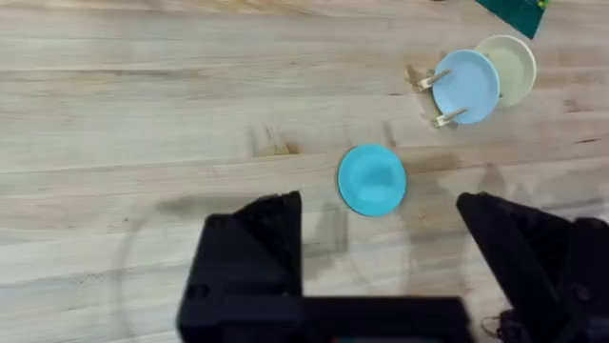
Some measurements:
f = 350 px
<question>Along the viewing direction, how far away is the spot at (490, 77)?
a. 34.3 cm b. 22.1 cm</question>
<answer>a.</answer>
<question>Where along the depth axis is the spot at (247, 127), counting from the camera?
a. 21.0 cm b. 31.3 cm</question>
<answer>b.</answer>
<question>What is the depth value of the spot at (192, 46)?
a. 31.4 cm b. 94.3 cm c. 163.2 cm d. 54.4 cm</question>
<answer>a.</answer>
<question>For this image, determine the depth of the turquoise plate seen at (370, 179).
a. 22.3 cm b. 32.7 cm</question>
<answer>b.</answer>
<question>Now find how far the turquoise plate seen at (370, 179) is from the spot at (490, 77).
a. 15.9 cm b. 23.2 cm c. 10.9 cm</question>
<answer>a.</answer>
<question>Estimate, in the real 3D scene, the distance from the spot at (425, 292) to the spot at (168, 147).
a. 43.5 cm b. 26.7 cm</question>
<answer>b.</answer>
